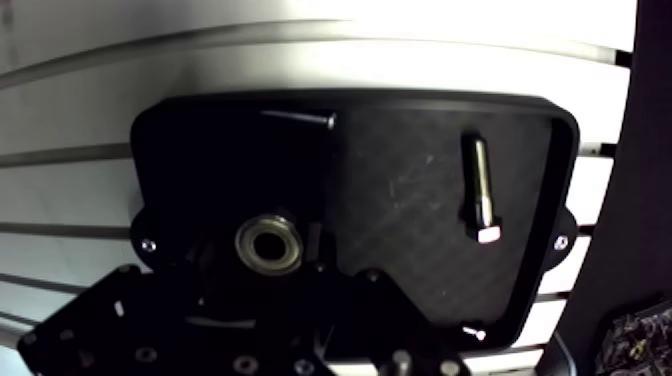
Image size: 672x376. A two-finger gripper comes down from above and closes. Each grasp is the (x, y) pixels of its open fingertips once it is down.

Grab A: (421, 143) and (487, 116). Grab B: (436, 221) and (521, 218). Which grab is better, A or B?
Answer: B

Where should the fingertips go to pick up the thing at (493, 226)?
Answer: [[448, 207], [514, 200]]

